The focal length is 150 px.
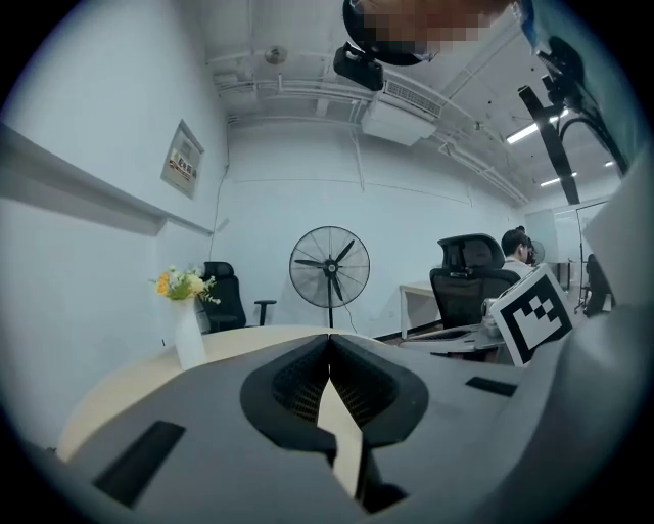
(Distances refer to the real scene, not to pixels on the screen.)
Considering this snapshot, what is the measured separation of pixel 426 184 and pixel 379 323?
7.897 feet

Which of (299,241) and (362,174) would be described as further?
(362,174)

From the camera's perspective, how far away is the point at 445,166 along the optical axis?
238.1 cm

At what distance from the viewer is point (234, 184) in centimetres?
166.3

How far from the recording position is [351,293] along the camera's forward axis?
1533 millimetres

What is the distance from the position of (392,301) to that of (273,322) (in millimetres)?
1581

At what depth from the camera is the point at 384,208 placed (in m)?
2.045

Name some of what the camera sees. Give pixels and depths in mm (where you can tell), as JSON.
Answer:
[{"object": "framed sign", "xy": [184, 158]}, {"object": "vase", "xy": [189, 336], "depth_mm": 363}]

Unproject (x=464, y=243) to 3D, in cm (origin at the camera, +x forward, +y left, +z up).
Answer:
(54.7, -61.4, 7.5)

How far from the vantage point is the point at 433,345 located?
0.486 ft

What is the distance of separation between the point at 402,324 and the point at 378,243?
4.026ft

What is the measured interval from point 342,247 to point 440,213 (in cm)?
208.9

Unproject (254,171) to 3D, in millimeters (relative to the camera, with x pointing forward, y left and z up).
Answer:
(1718, 900, 1133)

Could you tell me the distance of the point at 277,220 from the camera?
5.780ft

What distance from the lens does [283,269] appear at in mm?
1752

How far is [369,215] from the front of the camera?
199.4 centimetres

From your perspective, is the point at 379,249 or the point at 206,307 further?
the point at 379,249

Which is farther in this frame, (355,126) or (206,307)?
(355,126)
